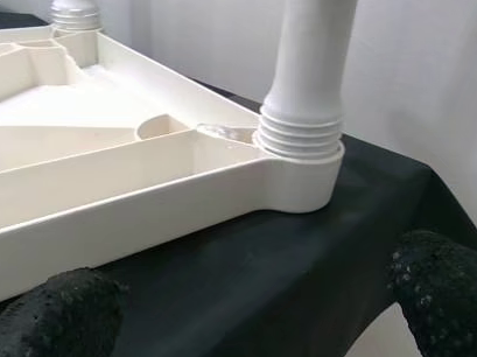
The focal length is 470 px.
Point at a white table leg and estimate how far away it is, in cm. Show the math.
Location: (301, 111)
Endpoints: (279, 52), (344, 63)
Apparent span = √((344 − 279)² + (63 − 52)²) = 66 px
Physical span ≈ 3.9 cm
Depth = focal length × physical span ÷ apparent span = 470 × 3.9 ÷ 66 = 27.8 cm
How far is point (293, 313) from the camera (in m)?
0.27
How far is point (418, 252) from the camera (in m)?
0.09
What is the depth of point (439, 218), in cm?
42.3
